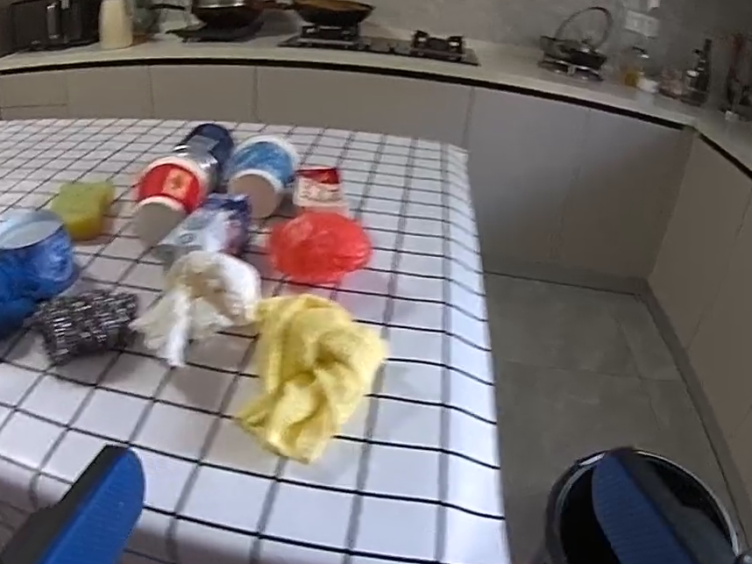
[request] Not the length, the width: how wide is the yellow cloth located at <318, 361>?
[reply] About 6.5 cm across.
[request] For the yellow cloth located at <318, 361> and the cup located at <259, 171>, which is farther from the camera?
[reply] The cup is the more distant one.
[request] Give me the direct distance from the yellow cloth located at <318, 361> to the cup located at <259, 171>.
[reply] Roughly 25.9 cm in a straight line.
